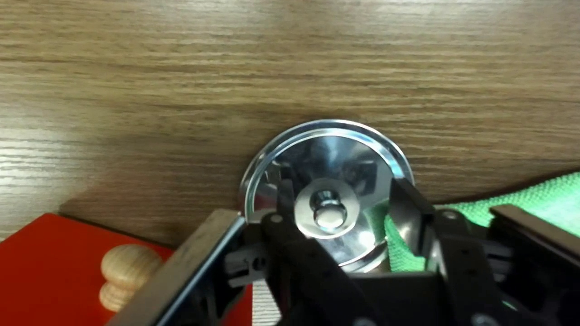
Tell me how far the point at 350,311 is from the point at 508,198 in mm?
155

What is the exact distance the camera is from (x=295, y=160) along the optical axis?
0.560 ft

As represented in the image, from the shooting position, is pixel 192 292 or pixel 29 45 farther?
pixel 29 45

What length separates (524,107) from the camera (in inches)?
7.04

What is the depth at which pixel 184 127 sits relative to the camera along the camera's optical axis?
171mm

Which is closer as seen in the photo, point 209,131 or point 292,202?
point 292,202

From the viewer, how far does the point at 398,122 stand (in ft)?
0.580

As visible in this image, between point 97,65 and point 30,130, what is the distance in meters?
0.049

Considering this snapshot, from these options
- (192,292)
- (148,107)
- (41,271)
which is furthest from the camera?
(148,107)

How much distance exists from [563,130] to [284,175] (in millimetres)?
157

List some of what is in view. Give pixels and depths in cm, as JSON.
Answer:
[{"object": "cloth", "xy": [553, 203], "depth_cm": 18.6}, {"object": "lid", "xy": [332, 153], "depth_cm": 17.0}, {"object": "knob", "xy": [329, 215], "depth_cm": 17.4}, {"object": "red-fronted drawer", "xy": [49, 276], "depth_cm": 13.7}]

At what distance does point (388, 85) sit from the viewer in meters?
0.170

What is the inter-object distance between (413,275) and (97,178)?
16.1cm

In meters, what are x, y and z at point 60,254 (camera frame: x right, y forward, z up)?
(-0.104, 0.151, -0.041)

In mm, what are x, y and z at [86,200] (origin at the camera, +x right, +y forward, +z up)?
(-110, 180, -20)

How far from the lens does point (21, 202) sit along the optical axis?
178 mm

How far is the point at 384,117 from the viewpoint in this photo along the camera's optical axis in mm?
176

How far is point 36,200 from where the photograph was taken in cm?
17.8
